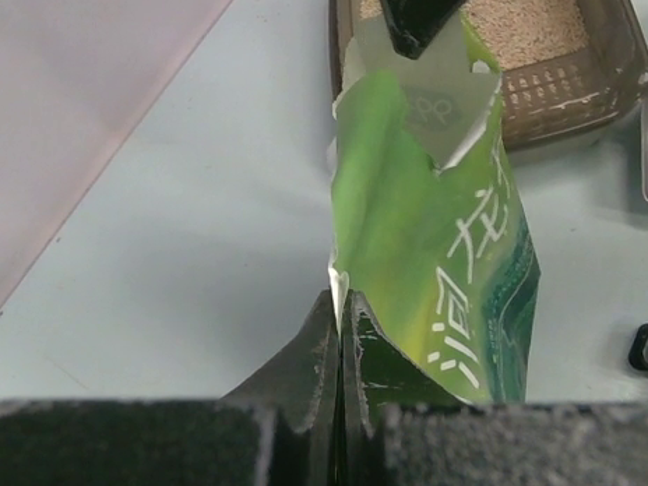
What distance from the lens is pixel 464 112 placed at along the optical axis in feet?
0.695

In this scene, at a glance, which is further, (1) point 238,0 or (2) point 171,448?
(1) point 238,0

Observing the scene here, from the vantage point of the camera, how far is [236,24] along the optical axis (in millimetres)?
684

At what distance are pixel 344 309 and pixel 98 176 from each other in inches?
22.39

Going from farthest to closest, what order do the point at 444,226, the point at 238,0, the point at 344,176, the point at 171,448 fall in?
the point at 238,0
the point at 444,226
the point at 344,176
the point at 171,448

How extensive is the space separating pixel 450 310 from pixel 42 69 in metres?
0.510

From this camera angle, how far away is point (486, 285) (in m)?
0.251

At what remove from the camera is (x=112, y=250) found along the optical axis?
56.7cm

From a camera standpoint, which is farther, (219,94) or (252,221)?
(219,94)

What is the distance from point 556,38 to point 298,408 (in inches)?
21.31

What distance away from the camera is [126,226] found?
1.891 feet

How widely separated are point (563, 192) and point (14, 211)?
53.1 cm

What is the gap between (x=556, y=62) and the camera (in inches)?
16.89

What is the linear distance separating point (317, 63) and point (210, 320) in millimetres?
309

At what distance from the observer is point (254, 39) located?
65.9cm

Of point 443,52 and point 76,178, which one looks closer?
point 443,52

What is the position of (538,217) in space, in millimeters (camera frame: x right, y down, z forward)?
(178, -22, 445)

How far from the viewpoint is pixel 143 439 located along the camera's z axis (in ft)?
0.112

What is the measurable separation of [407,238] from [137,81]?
556 mm

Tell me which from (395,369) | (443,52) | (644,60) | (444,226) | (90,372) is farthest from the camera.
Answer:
(90,372)

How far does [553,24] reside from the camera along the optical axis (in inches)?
20.54

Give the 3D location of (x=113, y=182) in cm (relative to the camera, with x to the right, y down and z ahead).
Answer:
(-23.3, -6.8, 61.3)

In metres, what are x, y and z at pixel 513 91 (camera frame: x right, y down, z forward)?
(0.151, -0.121, 0.424)
